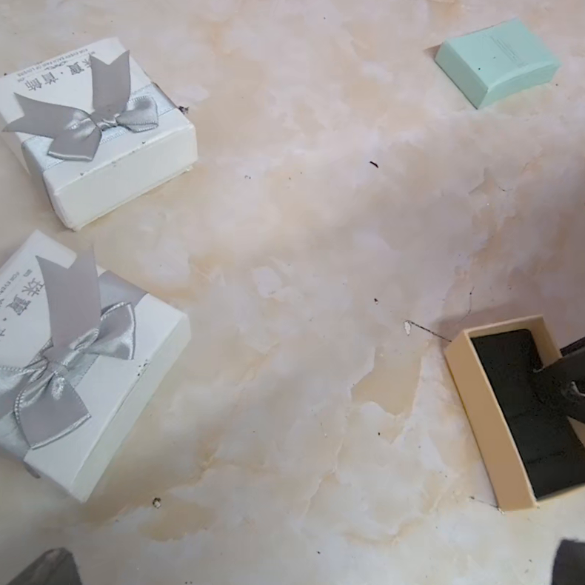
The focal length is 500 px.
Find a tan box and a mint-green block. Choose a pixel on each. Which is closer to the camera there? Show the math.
Tan box: at (515, 495), depth ≈ 22.5 cm
Mint-green block: at (495, 61), depth ≈ 35.3 cm
Comparison: 22.5 < 35.3
Closer: tan box
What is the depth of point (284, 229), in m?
0.28
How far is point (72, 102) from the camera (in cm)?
24.2
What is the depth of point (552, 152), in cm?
35.0
